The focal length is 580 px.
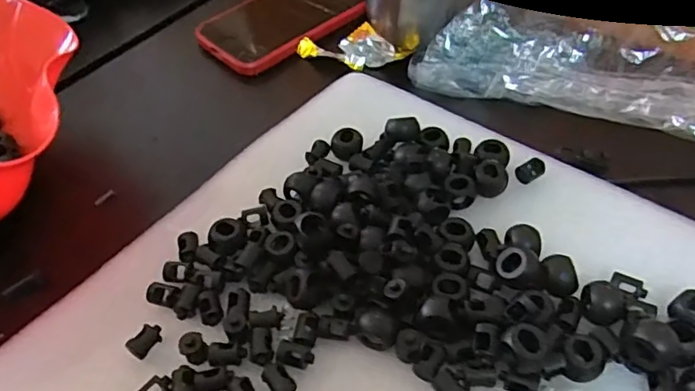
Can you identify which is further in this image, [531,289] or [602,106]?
[602,106]

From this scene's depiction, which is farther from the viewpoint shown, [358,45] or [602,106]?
[358,45]

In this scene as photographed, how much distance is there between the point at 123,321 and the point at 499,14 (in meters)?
0.253

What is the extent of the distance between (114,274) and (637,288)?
0.235 m

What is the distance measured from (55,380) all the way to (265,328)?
0.296 feet

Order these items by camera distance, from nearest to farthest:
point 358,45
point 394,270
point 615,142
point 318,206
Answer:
1. point 394,270
2. point 318,206
3. point 615,142
4. point 358,45

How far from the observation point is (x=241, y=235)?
27.4cm

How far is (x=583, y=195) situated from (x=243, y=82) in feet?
0.765

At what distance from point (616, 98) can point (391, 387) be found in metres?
0.179

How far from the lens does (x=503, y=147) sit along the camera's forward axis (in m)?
0.294

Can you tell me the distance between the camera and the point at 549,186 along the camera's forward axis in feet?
0.946

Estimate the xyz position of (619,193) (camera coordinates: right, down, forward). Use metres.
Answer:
(0.133, -0.001, 0.284)

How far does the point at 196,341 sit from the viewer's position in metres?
0.237

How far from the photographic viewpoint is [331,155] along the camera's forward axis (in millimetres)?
314

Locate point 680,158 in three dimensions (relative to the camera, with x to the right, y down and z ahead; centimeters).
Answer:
(17.6, -1.9, 30.6)

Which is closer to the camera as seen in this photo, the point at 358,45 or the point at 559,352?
the point at 559,352

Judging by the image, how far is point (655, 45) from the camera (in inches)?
10.49

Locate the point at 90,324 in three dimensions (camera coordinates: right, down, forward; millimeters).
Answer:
(-115, 58, 258)

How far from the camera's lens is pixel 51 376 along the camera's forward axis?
243mm

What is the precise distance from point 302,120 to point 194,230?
95 mm

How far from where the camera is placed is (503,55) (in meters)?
0.335

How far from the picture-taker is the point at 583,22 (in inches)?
11.46

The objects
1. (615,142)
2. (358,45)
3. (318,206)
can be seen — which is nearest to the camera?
(318,206)
